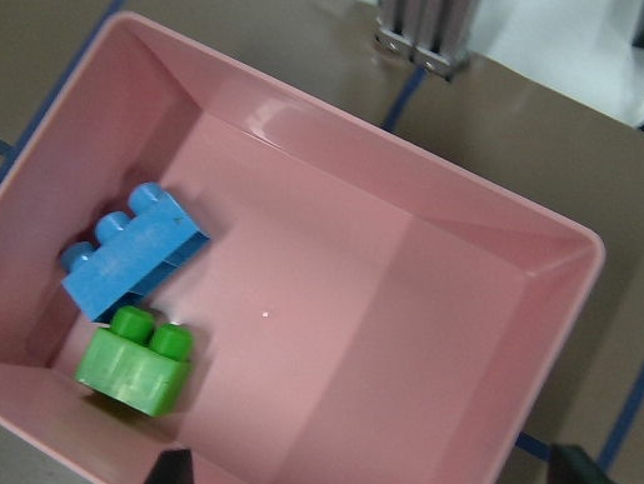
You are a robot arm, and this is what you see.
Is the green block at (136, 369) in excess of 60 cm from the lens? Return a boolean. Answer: False
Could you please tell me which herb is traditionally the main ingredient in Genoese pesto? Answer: Basil
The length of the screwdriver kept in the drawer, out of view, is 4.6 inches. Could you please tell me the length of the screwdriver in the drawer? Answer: 4.6 inches
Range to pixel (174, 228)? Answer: 39.8 cm
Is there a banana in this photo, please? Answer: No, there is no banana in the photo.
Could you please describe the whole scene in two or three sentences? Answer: A pink, open-topped container sits on a brownish surface marked with dark blue lines. Inside it, toward the left, are a blue toy building block and a green one, and the rest of the container is mostly empty. Part of a grey object and a white area can be seen at the top of the view.
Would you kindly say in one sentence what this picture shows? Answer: The picture shows a pink open container holding a blue toy building block and a green toy building block.
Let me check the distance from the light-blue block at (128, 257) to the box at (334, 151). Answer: 15.8 cm
